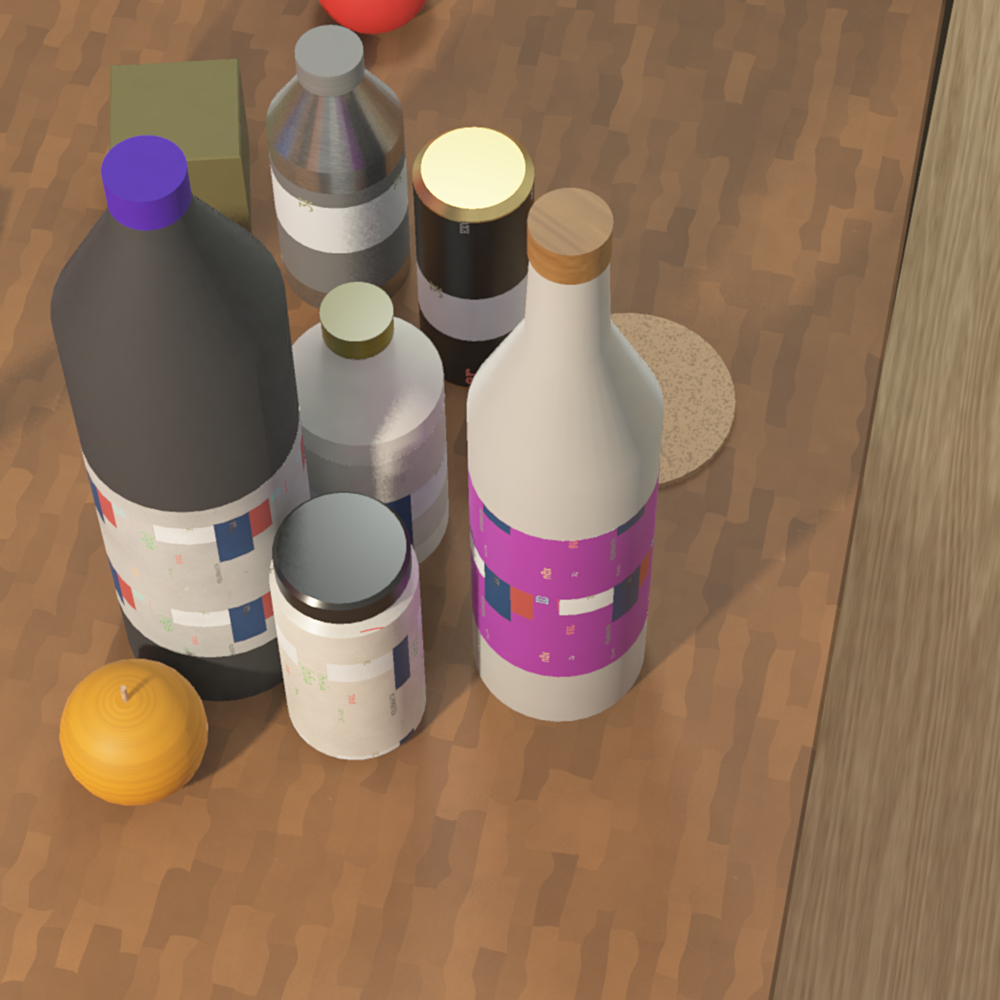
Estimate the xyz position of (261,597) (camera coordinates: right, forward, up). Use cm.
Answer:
(-9.9, 113.0, -4.0)

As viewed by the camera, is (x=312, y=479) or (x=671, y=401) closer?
(x=312, y=479)

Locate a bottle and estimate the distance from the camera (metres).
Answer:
(375, 410), 1.129 metres

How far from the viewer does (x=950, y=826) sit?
2162 mm

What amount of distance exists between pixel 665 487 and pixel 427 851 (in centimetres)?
21.1

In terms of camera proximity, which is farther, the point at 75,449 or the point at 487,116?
the point at 487,116

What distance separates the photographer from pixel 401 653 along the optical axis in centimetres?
111.1

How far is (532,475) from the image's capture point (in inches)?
40.44

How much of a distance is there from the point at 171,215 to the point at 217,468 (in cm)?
12.2

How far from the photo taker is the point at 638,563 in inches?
43.42

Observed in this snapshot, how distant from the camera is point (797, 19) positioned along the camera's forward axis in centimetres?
140.3

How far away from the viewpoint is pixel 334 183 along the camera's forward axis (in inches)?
48.07

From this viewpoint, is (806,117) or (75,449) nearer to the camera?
(75,449)

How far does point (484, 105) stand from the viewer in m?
1.37

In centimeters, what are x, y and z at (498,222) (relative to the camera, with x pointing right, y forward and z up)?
(-0.1, 117.3, 11.9)

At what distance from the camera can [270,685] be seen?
119.2cm

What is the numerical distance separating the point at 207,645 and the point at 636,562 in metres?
0.19

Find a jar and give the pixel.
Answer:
[349,624]

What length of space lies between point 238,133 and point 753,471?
29.0cm
